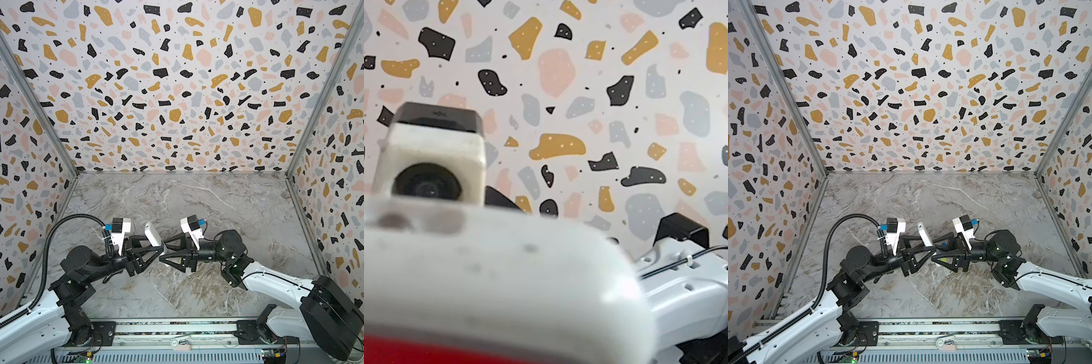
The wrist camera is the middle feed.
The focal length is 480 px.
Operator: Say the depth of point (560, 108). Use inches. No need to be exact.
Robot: 30 in.
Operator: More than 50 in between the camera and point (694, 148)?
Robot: No.
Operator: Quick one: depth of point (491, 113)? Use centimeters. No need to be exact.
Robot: 76 cm.
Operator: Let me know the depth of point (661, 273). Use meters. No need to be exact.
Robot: 0.40 m.
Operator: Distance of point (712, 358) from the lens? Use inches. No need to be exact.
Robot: 17 in.
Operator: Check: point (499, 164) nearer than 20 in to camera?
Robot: No.
